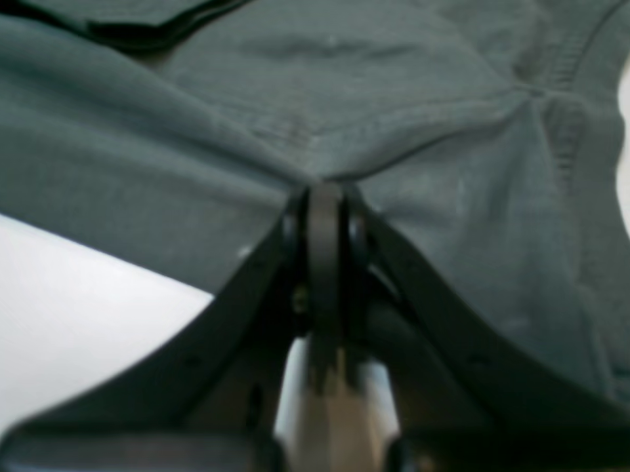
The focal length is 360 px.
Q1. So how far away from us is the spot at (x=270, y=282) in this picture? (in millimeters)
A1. Somewhere near 77 millimeters.

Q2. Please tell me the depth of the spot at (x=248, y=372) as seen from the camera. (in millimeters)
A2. About 65 millimeters.

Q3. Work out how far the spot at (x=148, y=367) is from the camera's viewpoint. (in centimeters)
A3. 5.6 centimeters or so.

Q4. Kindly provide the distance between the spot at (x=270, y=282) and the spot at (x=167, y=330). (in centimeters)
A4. They're about 7.3 centimeters apart.

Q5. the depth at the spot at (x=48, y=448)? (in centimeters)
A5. Roughly 3.8 centimeters from the viewpoint.

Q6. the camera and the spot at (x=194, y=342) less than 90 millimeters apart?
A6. Yes

